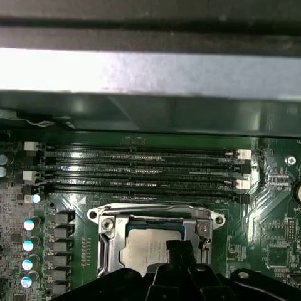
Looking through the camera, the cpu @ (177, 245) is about 15.2 centimetres away.
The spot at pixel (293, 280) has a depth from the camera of 17.2 centimetres.
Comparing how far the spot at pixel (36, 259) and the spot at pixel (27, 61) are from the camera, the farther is the spot at pixel (36, 259).
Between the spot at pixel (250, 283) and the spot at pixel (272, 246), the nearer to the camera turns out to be the spot at pixel (250, 283).
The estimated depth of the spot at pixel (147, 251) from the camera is 17.7 centimetres.
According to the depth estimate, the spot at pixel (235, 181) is 17.1 centimetres from the camera.
